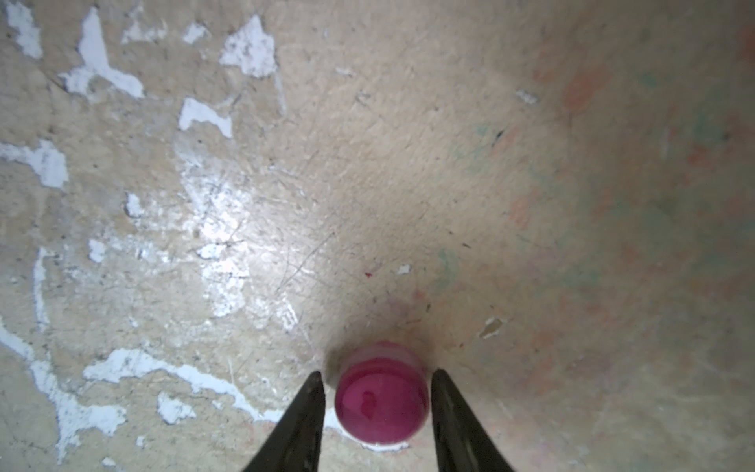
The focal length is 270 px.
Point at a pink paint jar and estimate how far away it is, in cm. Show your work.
Pixel: (381, 392)
Edges: (336, 393), (428, 393)
Apparent span = 428 − 336 = 92 px
Physical span ≈ 3.1 cm
Distance = focal length × physical span / apparent span = 270 × 3.1 / 92 = 9.1 cm
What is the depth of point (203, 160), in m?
0.08
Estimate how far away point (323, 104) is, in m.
0.08
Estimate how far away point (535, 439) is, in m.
0.11
